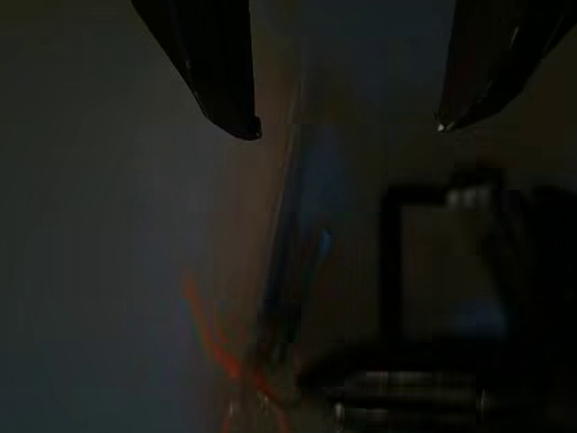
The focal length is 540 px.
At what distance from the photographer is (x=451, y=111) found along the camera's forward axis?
101 millimetres

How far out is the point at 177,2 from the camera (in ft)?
0.232

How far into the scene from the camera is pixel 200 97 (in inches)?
3.52

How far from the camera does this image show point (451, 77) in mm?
101
